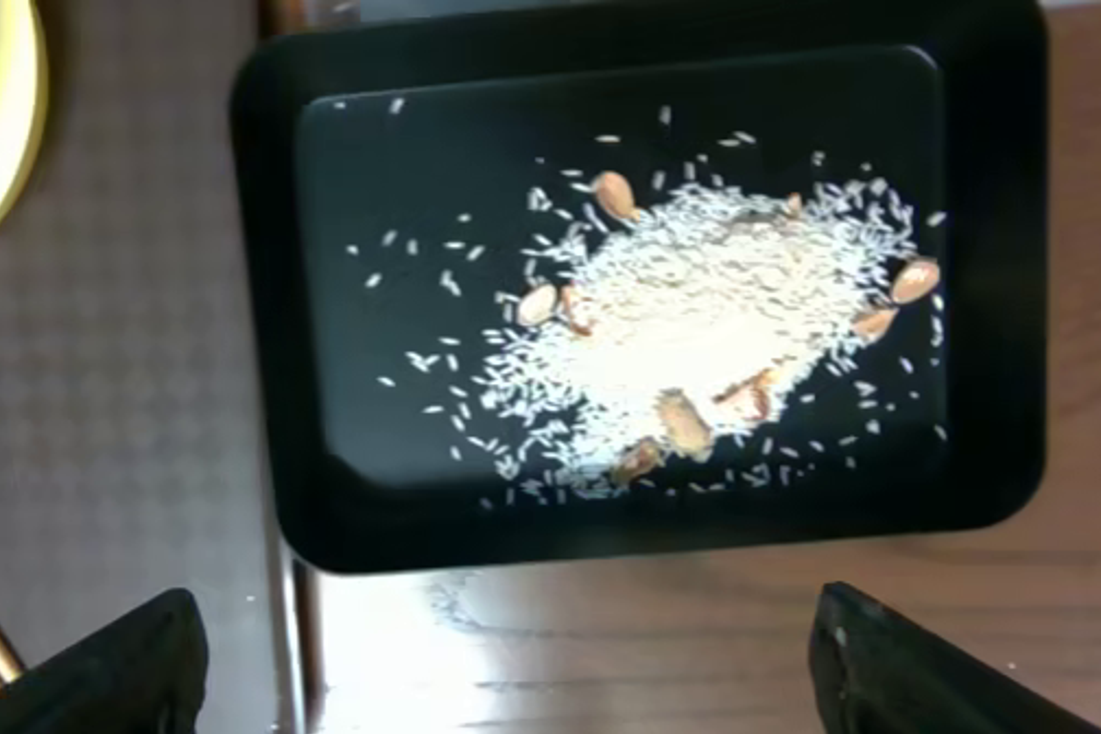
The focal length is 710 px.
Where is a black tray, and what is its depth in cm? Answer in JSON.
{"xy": [890, 84], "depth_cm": 26.7}
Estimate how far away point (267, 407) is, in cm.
24.7
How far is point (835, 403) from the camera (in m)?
0.281
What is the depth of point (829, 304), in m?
0.274
